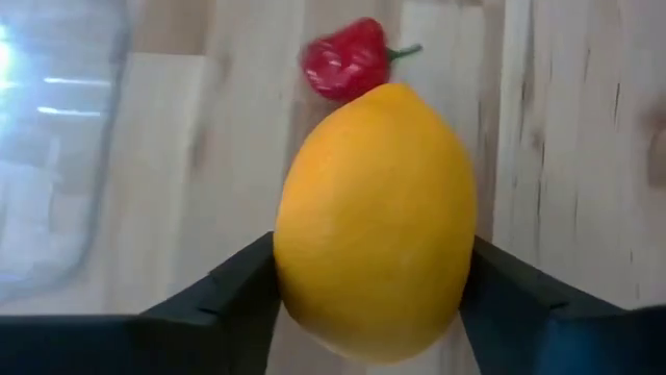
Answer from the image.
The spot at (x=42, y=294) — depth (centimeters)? 14.8
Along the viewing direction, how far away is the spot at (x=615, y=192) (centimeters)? 13.0
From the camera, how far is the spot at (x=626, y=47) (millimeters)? 136
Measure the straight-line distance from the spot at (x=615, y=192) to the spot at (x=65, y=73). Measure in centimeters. 24.7
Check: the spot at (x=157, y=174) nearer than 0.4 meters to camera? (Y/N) Y.
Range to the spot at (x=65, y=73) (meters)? 0.159
